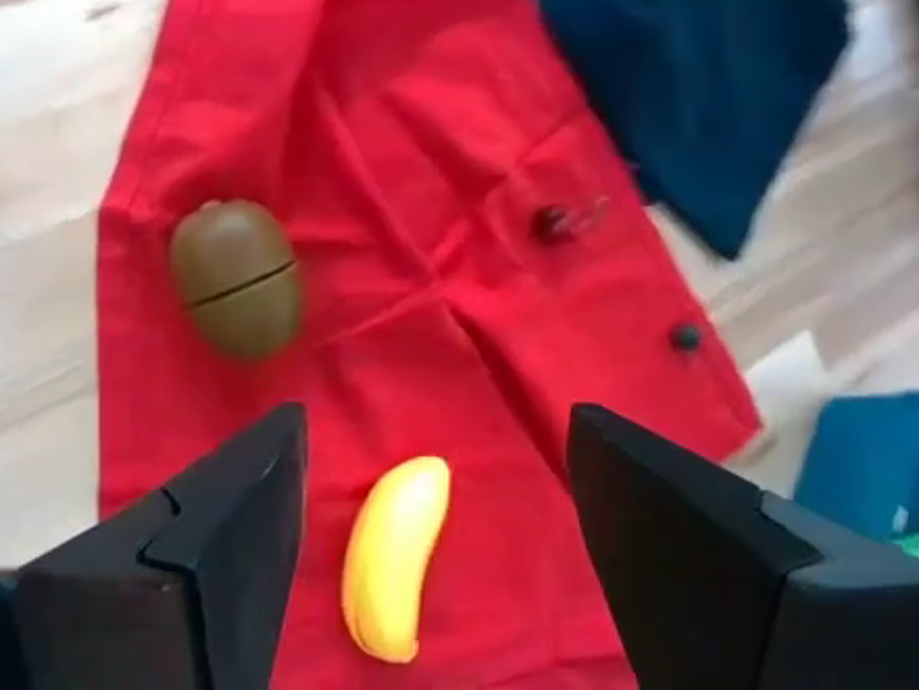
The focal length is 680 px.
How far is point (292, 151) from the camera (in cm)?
30.2
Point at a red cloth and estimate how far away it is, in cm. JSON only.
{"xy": [359, 99], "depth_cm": 32.4}
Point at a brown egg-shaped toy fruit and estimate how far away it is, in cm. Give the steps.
Location: (230, 251)
Edge pixels: (203, 207), (275, 350)
Span in the image = sqrt((275 - 203)^2 + (350 - 207)^2) = 160 px
Actual span ≈ 6.3 cm
Depth = focal length * actual span / span in the image = 680 * 6.3 / 160 = 26.8 cm
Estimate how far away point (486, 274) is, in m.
0.343
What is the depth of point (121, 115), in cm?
28.9
